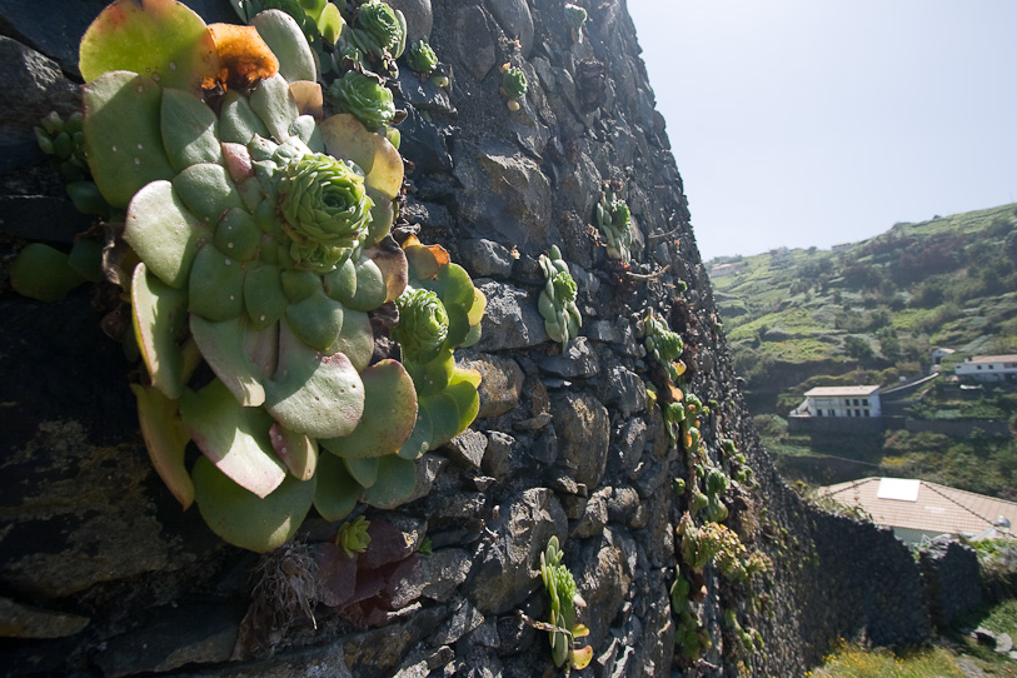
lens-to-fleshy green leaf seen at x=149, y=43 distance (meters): 0.37
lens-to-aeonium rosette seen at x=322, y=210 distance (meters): 0.38
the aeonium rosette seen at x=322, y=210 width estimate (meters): 0.05
